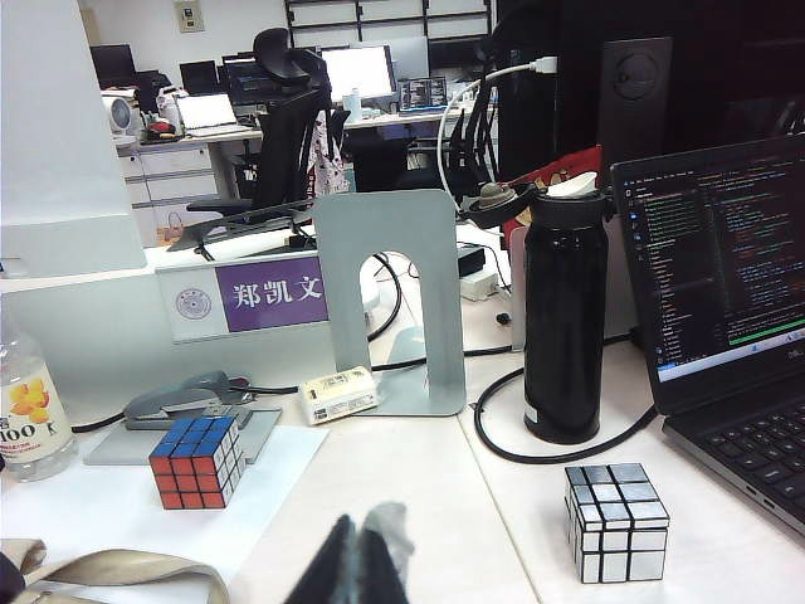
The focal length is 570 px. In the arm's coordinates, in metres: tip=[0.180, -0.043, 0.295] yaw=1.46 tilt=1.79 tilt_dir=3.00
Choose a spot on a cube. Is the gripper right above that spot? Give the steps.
Cube: at (196, 462)
Where the gripper would land: below the image
Error right in the image ≈ -0.201 m
Error up in the image ≈ 0.338 m
Image right, in the arm's axes = (cos(yaw), sin(yaw)) = (cos(1.46), sin(1.46)) = (0.111, 0.994)
Image up, in the arm's axes = (-sin(yaw), cos(yaw)) = (-0.994, 0.111)
Move = error right × image right + error up × image up = -0.201 × (0.111, 0.994) + 0.338 × (-0.994, 0.111) = (-0.358, -0.162) m
Goal = tip + move = (0.180, -0.043) + (-0.358, -0.162) = (-0.178, -0.205) m
Length of the move = √((-0.358)² + (-0.162)²) = 0.393 m
Lined up (within 0.02 m)? 0.393 ≥ 0.02, so no
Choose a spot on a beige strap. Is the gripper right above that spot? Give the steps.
Beige strap: at (110, 566)
Where the gripper would land: below the image
Error right in the image ≈ -0.251 m
Error up in the image ≈ 0.266 m
Image right, in the arm's axes = (cos(yaw), sin(yaw)) = (cos(1.46), sin(1.46)) = (0.111, 0.994)
Image up, in the arm's axes = (-sin(yaw), cos(yaw)) = (-0.994, 0.111)
Move = error right × image right + error up × image up = -0.251 × (0.111, 0.994) + 0.266 × (-0.994, 0.111) = (-0.292, -0.220) m
Goal = tip + move = (0.180, -0.043) + (-0.292, -0.220) = (-0.112, -0.263) m
Length of the move = √((-0.292)² + (-0.220)²) = 0.366 m
Lined up (within 0.02 m)? 0.366 ≥ 0.02, so no
